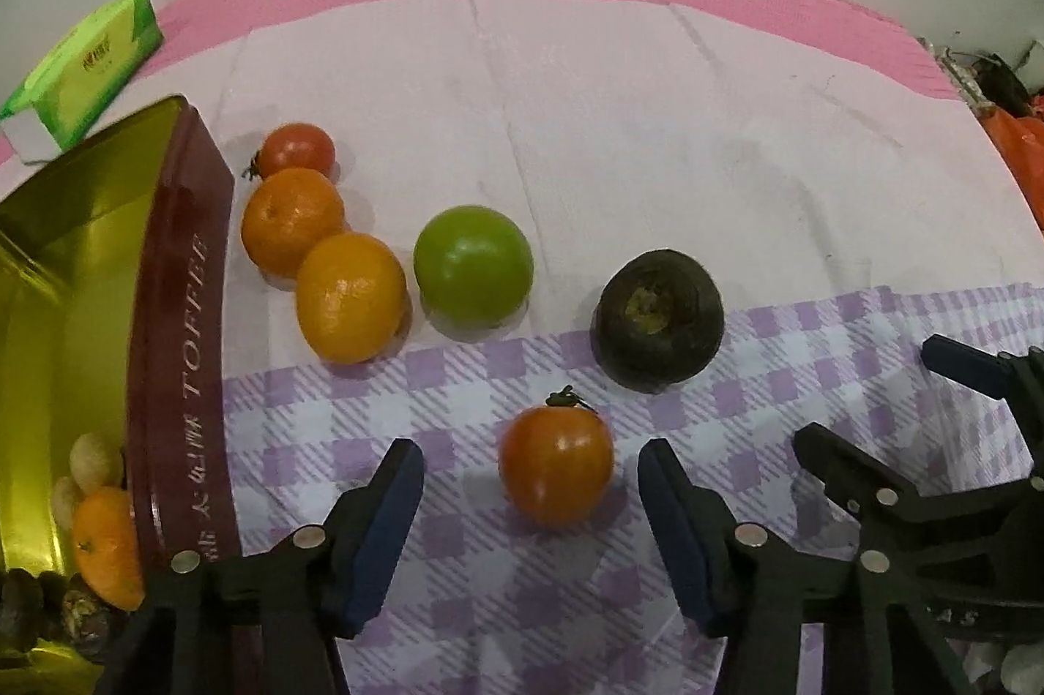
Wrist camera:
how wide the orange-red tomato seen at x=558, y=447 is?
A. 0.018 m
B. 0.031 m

B.

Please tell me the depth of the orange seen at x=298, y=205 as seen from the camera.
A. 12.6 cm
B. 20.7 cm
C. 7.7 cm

A.

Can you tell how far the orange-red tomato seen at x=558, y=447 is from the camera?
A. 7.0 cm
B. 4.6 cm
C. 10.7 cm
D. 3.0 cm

C.

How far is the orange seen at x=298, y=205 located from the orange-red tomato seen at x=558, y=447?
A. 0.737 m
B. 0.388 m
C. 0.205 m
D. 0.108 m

D.

